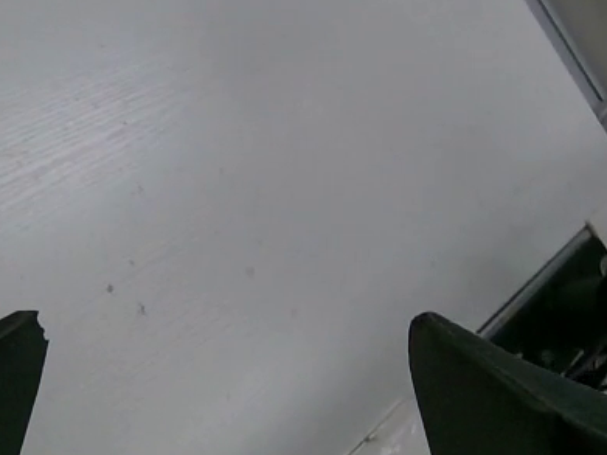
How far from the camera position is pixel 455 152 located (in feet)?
1.964

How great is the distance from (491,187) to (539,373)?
0.528 metres

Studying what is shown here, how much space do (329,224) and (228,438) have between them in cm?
19.1

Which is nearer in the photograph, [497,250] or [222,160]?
[222,160]

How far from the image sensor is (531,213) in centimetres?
62.7

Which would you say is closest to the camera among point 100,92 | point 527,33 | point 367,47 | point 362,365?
point 100,92

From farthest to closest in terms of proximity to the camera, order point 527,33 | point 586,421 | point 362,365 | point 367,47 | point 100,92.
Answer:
point 527,33, point 367,47, point 362,365, point 100,92, point 586,421

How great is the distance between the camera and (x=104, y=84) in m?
0.449

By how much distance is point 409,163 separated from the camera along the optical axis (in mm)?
569

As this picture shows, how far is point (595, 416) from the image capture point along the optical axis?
0.273 feet

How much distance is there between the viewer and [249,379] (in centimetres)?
44.4

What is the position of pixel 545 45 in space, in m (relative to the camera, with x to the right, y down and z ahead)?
(0.266, -0.200, 0.705)

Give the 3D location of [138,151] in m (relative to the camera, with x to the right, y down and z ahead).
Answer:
(-0.123, -0.057, 0.448)

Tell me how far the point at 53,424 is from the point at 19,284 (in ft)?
0.309

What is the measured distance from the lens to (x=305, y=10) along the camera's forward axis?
1.831ft

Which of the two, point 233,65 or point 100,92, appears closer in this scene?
point 100,92

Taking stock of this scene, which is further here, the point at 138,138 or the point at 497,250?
the point at 497,250

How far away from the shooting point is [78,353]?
39.1 cm

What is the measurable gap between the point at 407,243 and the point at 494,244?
10.1cm

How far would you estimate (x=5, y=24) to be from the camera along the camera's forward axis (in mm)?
425

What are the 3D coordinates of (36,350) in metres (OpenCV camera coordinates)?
(-0.065, 0.030, 0.140)

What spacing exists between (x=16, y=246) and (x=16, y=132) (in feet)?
0.266

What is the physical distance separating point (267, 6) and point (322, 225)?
0.200m
